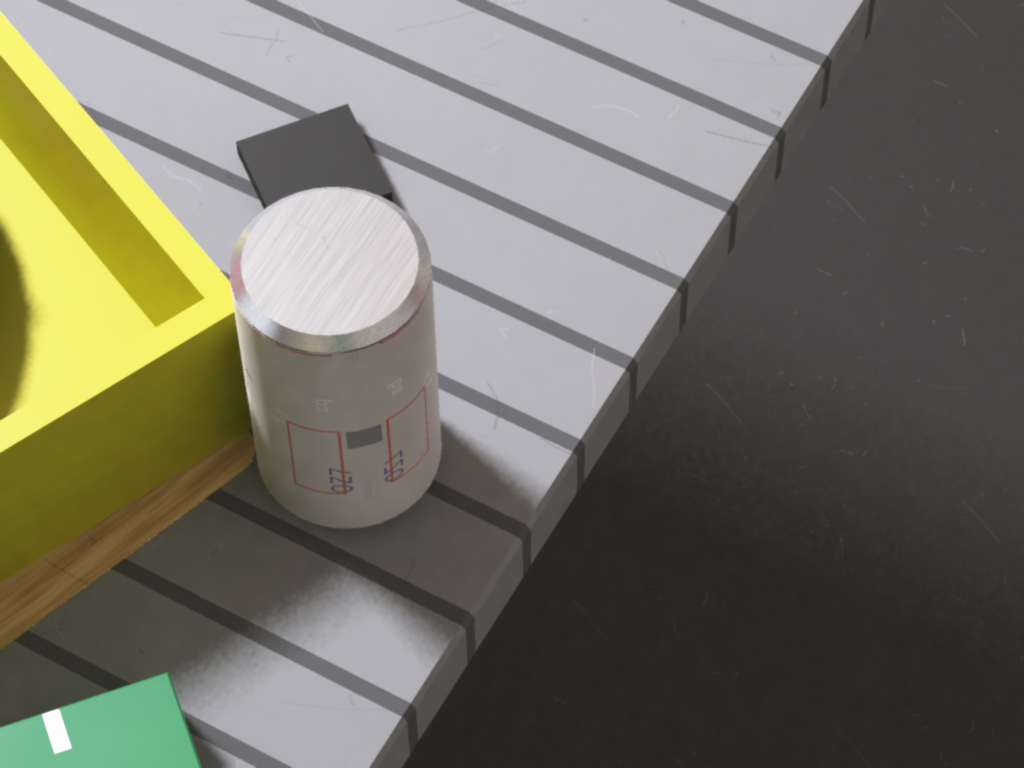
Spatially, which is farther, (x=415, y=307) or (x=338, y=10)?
(x=338, y=10)

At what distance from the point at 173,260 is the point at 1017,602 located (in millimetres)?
1120

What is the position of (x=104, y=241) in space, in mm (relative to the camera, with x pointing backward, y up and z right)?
(-1118, 52, -150)

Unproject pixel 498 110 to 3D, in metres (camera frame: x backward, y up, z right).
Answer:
(-1.179, 0.106, -0.005)

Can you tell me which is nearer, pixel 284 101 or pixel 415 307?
pixel 415 307

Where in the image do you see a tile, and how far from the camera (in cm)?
[312, 157], 115.8 cm

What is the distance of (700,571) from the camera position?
2070 millimetres

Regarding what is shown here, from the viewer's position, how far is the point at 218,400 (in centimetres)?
107.4

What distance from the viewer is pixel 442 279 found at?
1.137 m

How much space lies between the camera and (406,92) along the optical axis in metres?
1.184

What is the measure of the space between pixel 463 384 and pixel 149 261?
12.3 centimetres

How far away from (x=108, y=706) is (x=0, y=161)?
0.252 m

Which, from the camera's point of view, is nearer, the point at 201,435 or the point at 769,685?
the point at 201,435

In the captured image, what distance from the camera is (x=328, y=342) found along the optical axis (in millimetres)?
977

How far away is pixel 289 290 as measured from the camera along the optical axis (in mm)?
986

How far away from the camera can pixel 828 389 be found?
84.55 inches

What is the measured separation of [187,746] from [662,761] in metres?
1.018

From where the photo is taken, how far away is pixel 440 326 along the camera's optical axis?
1125 mm
